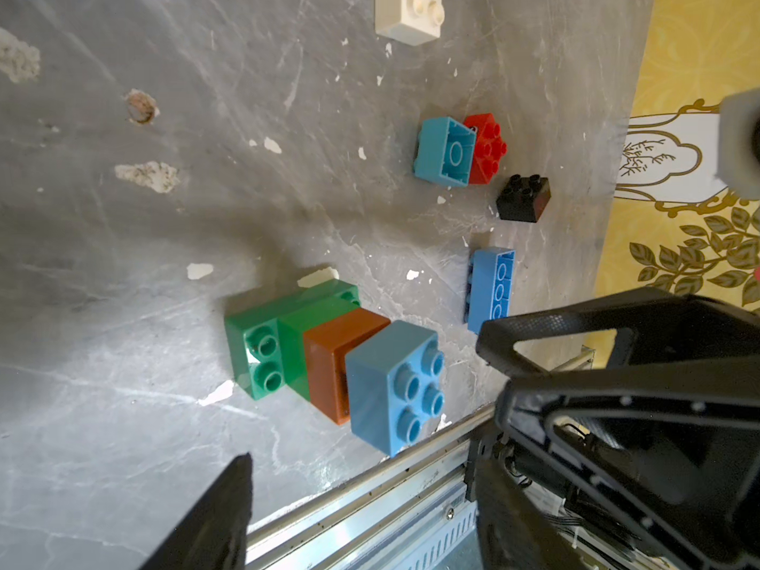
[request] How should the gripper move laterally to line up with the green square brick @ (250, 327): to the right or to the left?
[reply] Left
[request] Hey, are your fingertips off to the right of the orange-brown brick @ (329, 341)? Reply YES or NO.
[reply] YES
